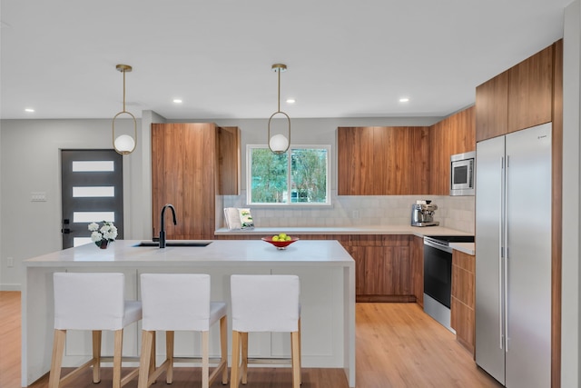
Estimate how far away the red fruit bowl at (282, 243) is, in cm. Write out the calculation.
Edge pixels: (261, 238), (298, 240)
Actual size: about 29.2 cm
Size in pixels = sqrt((298 - 261)^2 + (240 - 238)^2) = 37 px
Focal length: about 370 px
Depth = focal length * actual size / size in pixels = 370 * 29.2 / 37 = 292.0 cm
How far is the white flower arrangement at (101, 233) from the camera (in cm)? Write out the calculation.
Edge pixels: (88, 229), (117, 229)
Actual size: about 23.5 cm
Size in pixels = 117 - 88 = 29 px
Depth = focal length * actual size / size in pixels = 370 * 23.5 / 29 = 299.8 cm
